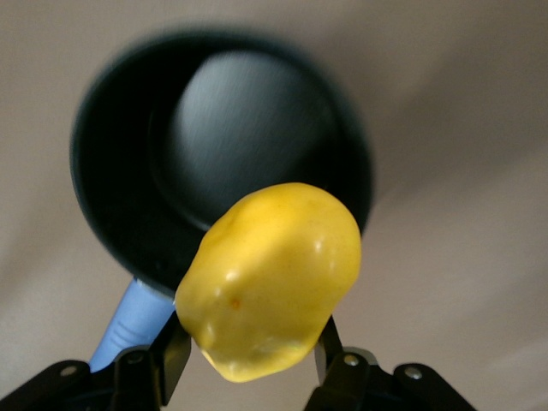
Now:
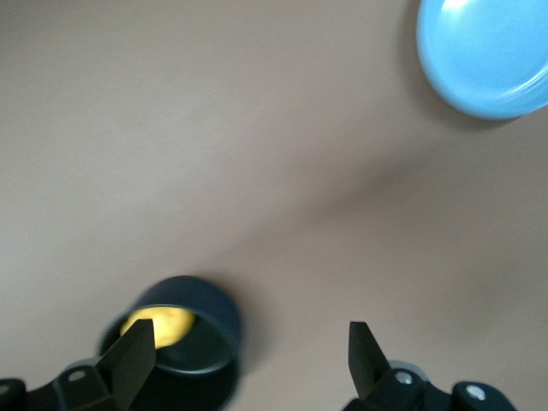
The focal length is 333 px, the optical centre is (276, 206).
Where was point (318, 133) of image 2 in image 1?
out of view
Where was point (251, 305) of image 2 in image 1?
[333, 72]
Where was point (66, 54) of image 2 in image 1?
out of view
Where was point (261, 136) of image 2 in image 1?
out of view
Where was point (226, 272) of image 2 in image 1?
[269, 15]
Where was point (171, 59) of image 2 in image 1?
out of view
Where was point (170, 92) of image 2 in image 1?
out of view
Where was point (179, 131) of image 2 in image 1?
out of view
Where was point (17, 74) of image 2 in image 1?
out of view
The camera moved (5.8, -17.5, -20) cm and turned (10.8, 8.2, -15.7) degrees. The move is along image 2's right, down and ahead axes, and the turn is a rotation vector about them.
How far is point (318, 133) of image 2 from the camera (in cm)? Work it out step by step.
Same point in image 1: out of view, so can't triangulate
Depth by eye ≈ 40.0 cm
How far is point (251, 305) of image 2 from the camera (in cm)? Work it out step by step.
Same point in image 1: (333, 72)
Lens distortion: small
With the camera's turn undone = (333, 72) rotated by (-10.8, -8.2, 15.7) degrees = (307, 154)
Parallax in y = 154 − 305 = -151 px
Pixels from centre = 154 − 206 = -52 px
Depth = (focal length × move down − pixels from centre × move ahead) / parallax = (333 × (-17.5) − (-52) × (-20)) / (-151) = (-5827.5 − 1040) / (-151) = -6867.5 / (-151) = 45.5 cm
